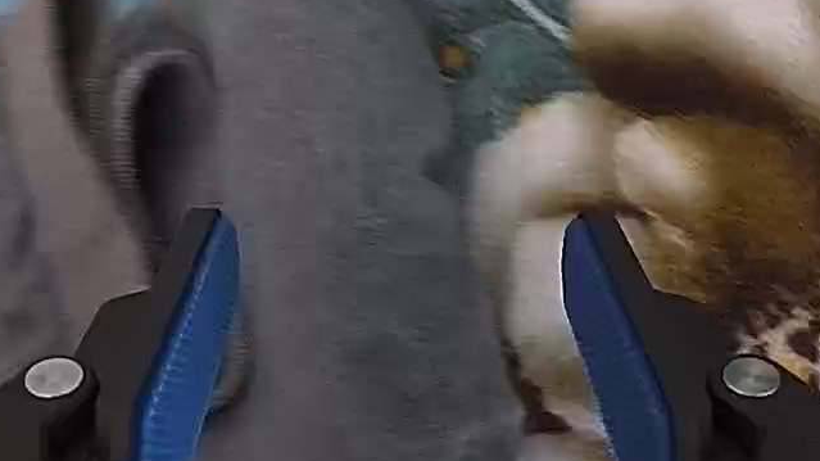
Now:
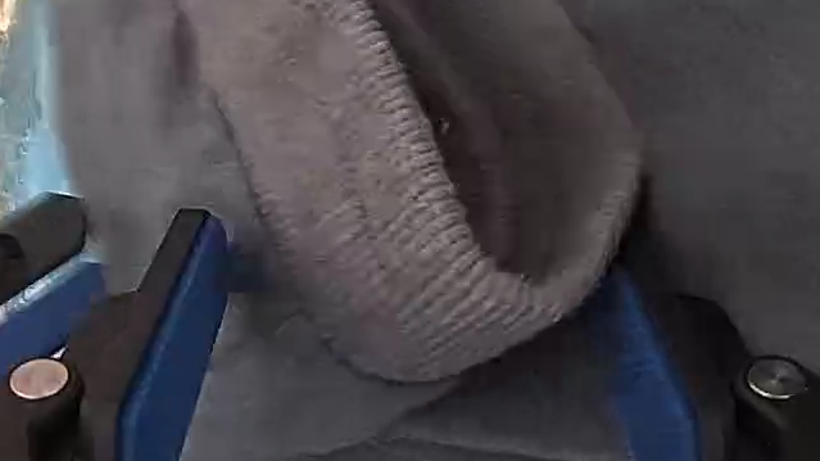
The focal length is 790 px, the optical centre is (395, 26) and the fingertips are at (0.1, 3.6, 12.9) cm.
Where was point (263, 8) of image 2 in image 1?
[80, 213]
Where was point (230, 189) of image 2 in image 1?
[43, 311]
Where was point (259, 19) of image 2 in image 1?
[77, 219]
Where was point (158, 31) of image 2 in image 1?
[12, 211]
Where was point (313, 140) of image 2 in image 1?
[89, 292]
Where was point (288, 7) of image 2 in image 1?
[94, 215]
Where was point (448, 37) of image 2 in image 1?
[160, 239]
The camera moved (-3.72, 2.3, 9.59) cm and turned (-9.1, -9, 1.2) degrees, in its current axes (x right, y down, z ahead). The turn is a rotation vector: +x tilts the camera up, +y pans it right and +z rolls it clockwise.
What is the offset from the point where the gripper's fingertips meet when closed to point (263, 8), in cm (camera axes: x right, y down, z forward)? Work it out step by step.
In image 1: (80, 213)
Lens distortion: too large to triangulate
Depth by eye ~ 11.3 cm
Right of the camera = (x - centre x) * depth / focal length = (263 - 395) * 11.3 / 790 = -1.9 cm
Down from the camera = (y - centre y) * depth / focal length = (8 - 26) * 11.3 / 790 = -0.3 cm
Offset = (right, down, depth) - fingertips = (-1.9, -0.3, 11.3) - (0.1, 3.6, 12.9) = (-2.0, -3.9, -1.6) cm
Between the fingers? no
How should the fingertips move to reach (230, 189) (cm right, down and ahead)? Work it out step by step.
In image 1: (43, 311)
Lens distortion: too large to triangulate
Depth by eye ~ 11.8 cm
Right of the camera = (x - centre x) * depth / focal length = (230 - 395) * 11.8 / 790 = -2.5 cm
Down from the camera = (y - centre y) * depth / focal length = (189 - 26) * 11.8 / 790 = 2.4 cm
Offset = (right, down, depth) - fingertips = (-2.5, 2.4, 11.8) - (0.1, 3.6, 12.9) = (-2.6, -1.2, -1.1) cm
Between the fingers? maybe
